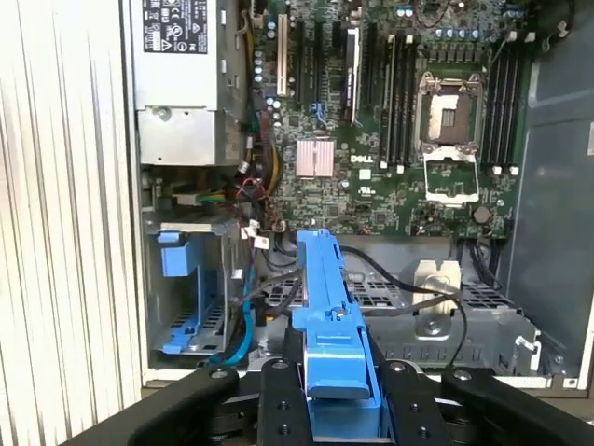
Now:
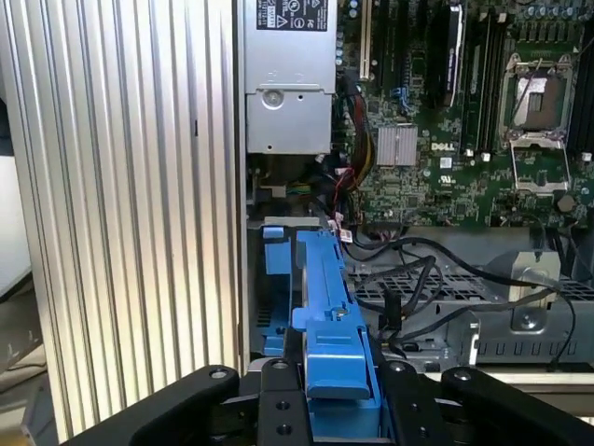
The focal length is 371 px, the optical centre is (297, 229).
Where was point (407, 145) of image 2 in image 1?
[324, 157]
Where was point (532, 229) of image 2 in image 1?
[455, 238]
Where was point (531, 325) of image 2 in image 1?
[435, 331]
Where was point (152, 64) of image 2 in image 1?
[90, 80]
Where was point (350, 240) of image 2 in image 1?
[266, 246]
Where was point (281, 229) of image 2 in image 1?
[176, 235]
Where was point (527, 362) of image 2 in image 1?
[433, 367]
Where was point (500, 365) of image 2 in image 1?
hidden
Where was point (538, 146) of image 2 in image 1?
[452, 160]
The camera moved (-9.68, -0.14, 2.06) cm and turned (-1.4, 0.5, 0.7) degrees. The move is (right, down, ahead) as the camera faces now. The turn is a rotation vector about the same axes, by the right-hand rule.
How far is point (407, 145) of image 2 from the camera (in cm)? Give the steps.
In image 1: (324, 157)
Lens distortion: small
With the camera's turn undone = (324, 157) rotated by (1.4, -0.5, -0.7) degrees = (320, 147)
Disparity in x = 320 - 407 = -87 px
Pixels from centre = 320 - 297 = 23 px
Depth = (focal length * move right - pixels from centre * move ahead) / disparity = (371 * (-9.68) - 23 * 2.06) / (-87) = (-3591.28 - 47.38) / (-87) = -3638.66 / (-87) = 41.8 cm
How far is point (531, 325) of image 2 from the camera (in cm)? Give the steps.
In image 1: (435, 331)
Lens distortion: small
With the camera's turn undone = (435, 331) rotated by (1.4, -0.5, -0.7) degrees = (432, 319)
Disparity in x = 432 - 531 = -99 px
Pixels from centre = 432 - 297 = 135 px
Depth = (focal length * move right - pixels from centre * move ahead) / disparity = (371 * (-9.68) - 135 * 2.06) / (-99) = (-3591.28 - 278.1) / (-99) = -3869.38 / (-99) = 39.1 cm
